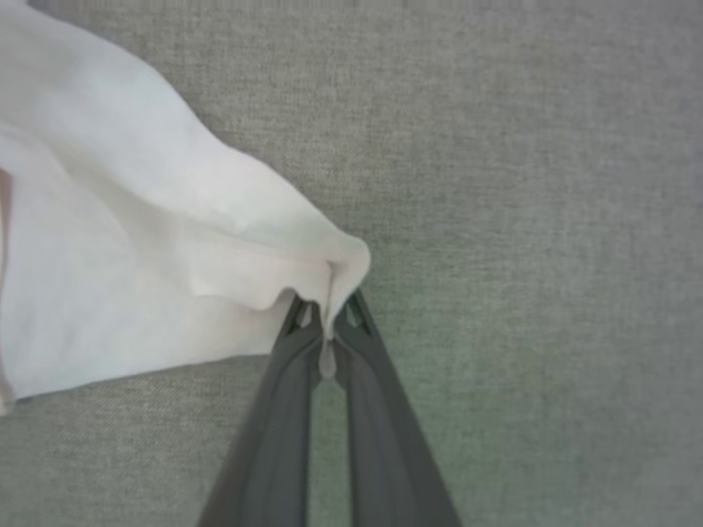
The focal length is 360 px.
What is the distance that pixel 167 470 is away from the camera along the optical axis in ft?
0.33

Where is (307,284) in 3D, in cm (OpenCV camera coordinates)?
(-1.2, 0.6, 9.6)

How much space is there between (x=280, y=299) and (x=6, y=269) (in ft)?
0.26

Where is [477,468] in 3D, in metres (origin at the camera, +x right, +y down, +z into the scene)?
(0.039, 0.064, 0.113)

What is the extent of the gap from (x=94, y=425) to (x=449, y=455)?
106 mm

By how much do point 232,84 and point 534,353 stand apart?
120mm

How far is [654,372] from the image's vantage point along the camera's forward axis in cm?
11.9

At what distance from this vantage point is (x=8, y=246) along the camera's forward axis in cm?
9.0

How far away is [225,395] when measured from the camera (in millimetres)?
100

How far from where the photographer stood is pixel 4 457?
0.09 m

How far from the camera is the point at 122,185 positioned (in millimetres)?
91

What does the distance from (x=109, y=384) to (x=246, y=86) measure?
3.69 inches

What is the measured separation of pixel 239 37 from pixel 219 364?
94 mm

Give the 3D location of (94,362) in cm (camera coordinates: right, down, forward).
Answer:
(-7.3, 2.8, 9.5)

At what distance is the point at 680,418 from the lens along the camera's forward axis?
0.400ft

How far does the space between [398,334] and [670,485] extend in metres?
0.11

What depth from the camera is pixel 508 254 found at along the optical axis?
111mm

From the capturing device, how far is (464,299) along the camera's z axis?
0.359 feet
